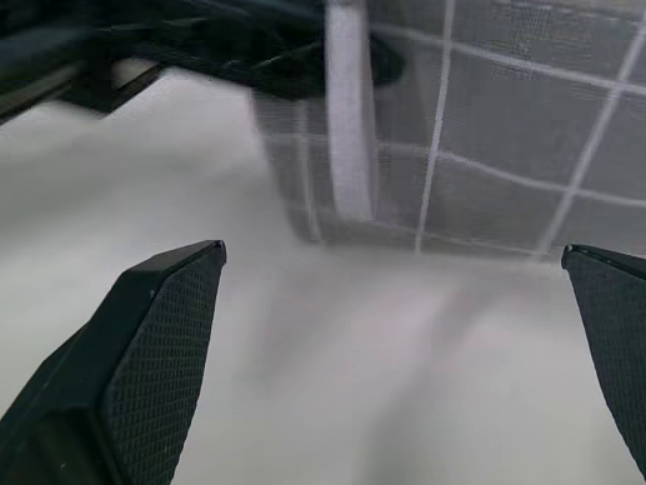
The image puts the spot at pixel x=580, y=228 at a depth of 7 inches.
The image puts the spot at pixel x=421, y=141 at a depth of 6 inches.
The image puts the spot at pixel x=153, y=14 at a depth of 5 inches.
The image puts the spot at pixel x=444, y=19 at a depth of 5 inches.
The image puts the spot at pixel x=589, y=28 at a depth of 5 inches.
